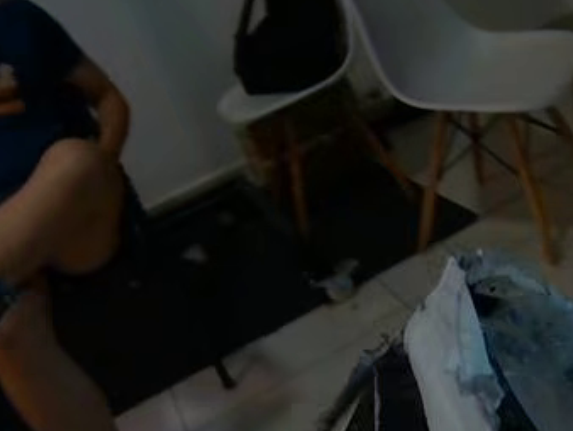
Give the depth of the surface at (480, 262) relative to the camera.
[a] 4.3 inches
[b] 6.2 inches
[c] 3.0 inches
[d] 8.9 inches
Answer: [a] 4.3 inches
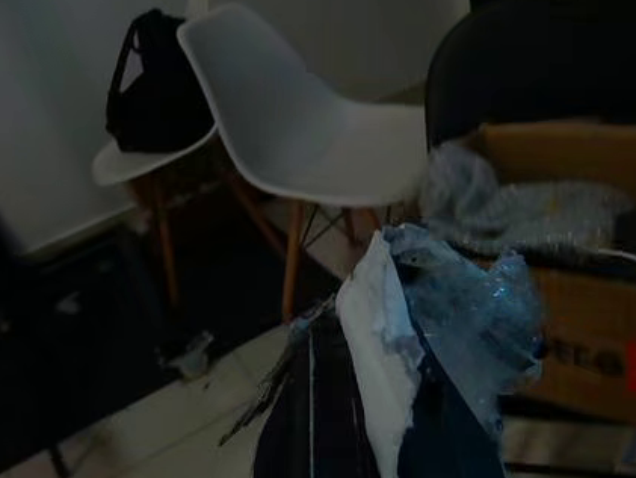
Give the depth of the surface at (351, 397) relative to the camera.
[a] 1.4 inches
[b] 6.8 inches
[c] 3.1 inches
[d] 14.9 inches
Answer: [c] 3.1 inches
